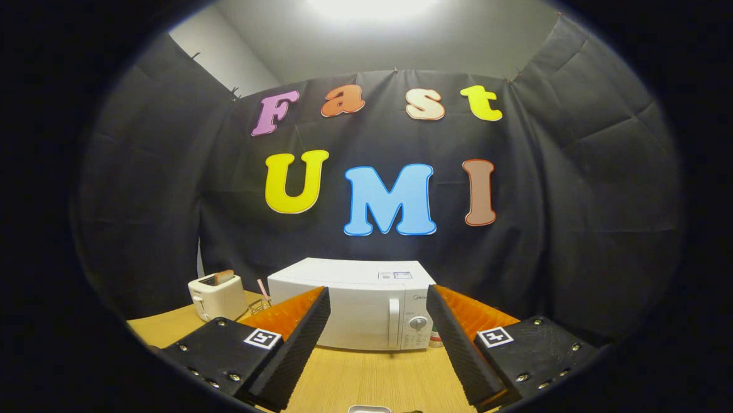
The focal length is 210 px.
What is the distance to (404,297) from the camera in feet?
1.256

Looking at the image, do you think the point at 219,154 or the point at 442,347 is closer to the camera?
the point at 442,347

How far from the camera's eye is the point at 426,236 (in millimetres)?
730

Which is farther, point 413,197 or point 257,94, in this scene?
point 257,94

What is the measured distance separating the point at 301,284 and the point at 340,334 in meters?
0.166

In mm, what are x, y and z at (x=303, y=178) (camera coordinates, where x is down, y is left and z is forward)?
(-136, 266, 834)

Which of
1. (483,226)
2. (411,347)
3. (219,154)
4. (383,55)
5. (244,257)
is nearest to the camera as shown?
(411,347)

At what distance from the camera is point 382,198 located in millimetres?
770

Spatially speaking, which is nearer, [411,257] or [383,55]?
[411,257]

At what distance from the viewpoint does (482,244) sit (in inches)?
27.75

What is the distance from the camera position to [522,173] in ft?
2.269

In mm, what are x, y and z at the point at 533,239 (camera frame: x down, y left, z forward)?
(156, -687, 634)

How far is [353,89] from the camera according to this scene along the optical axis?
2.972ft

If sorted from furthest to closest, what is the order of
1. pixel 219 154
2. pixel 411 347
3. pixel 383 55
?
pixel 383 55 → pixel 219 154 → pixel 411 347

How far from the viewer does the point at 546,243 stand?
1.972ft

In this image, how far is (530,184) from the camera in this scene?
0.673 m

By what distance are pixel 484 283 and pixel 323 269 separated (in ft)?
2.083

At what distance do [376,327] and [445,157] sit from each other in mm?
727

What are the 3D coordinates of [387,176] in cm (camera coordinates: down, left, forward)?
(-13.4, -8.0, 78.8)

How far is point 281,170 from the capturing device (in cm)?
85.0

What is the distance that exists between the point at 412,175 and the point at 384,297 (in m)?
0.541

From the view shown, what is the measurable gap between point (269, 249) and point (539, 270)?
3.817 feet

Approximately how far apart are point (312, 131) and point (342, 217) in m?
0.486
